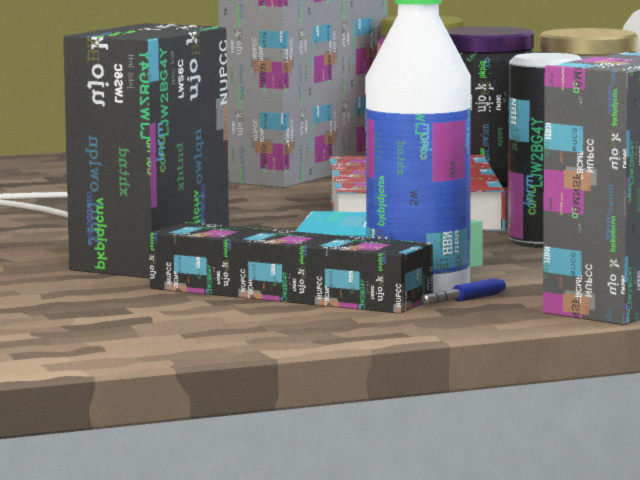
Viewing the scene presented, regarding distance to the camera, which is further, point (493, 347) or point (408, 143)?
point (408, 143)

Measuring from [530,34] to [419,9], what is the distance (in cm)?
46.0

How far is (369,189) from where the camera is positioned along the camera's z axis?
165.4 centimetres

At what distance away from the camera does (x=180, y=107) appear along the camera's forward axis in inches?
67.87

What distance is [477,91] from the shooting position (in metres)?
2.06

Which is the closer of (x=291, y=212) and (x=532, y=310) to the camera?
(x=532, y=310)

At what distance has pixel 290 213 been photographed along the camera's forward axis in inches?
77.37

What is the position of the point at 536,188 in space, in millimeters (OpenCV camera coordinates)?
(152, -36, 1802)

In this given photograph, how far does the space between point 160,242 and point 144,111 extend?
91mm

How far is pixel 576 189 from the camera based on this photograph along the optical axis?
5.129 ft

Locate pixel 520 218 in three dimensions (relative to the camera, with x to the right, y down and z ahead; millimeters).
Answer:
(142, -15, 1813)

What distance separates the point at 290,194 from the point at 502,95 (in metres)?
0.19

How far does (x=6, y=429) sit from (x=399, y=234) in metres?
0.34

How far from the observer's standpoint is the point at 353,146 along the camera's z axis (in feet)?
7.13

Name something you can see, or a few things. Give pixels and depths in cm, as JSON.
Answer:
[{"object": "plug", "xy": [467, 291], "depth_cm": 162.7}]

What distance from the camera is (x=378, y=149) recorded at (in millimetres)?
1639

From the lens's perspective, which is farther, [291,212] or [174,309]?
[291,212]

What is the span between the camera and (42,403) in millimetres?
1420
